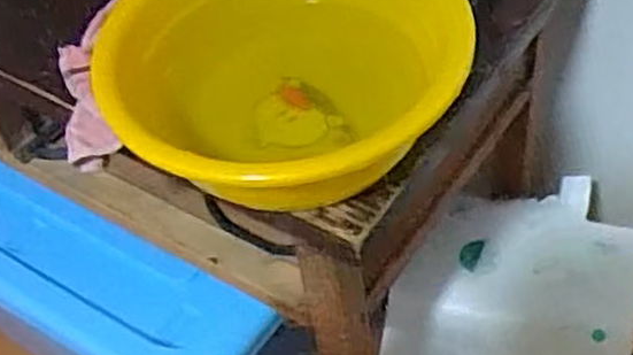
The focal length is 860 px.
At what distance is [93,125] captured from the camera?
75.1 cm

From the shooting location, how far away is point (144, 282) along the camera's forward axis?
3.552ft

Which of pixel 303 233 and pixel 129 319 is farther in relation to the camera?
pixel 129 319

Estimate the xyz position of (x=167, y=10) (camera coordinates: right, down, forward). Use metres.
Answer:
(-0.130, -0.145, 0.750)

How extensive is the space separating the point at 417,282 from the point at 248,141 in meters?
0.453

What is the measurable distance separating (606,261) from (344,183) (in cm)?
52.4

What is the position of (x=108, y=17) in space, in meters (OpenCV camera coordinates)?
(-0.180, -0.138, 0.748)

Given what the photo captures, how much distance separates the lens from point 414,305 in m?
1.086

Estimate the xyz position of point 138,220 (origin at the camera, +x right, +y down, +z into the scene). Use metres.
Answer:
(-0.184, 0.044, 0.900)

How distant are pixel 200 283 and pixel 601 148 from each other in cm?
59.6

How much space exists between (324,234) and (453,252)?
463 millimetres

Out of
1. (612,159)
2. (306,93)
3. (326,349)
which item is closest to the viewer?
(306,93)

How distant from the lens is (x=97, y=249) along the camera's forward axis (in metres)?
1.128

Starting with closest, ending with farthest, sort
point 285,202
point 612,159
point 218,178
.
1. point 218,178
2. point 285,202
3. point 612,159

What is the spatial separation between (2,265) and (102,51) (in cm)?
52.3

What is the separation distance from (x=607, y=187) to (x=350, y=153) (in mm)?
776

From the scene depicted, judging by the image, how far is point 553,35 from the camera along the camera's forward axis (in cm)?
106.8

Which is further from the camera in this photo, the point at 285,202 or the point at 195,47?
the point at 195,47

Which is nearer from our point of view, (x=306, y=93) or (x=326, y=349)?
(x=306, y=93)

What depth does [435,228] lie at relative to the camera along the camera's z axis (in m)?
1.106

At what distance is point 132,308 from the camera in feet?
3.524

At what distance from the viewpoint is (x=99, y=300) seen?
3.592 ft

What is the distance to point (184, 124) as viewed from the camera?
0.716 metres
